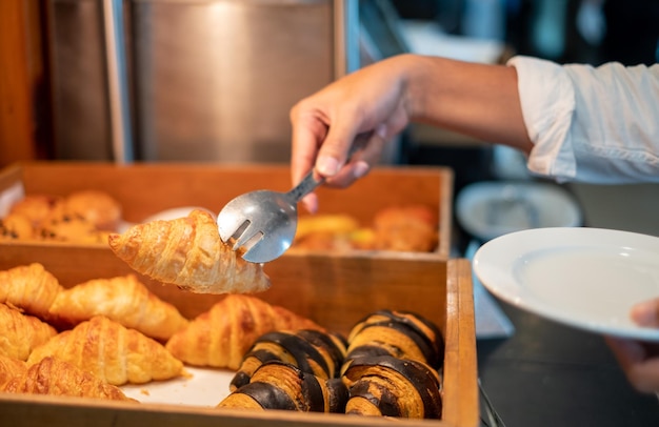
nearer to lens (the metal tongs at pixel (268, 217) / the white plate at pixel (514, 207)): The metal tongs.
more remote of the point at (138, 53) and the chocolate-drizzled pastry at pixel (287, 390): The point at (138, 53).
nearer the camera, the point at (63, 38) or the point at (216, 282): The point at (216, 282).
depth reading for the croissant at pixel (188, 256): 788 mm.
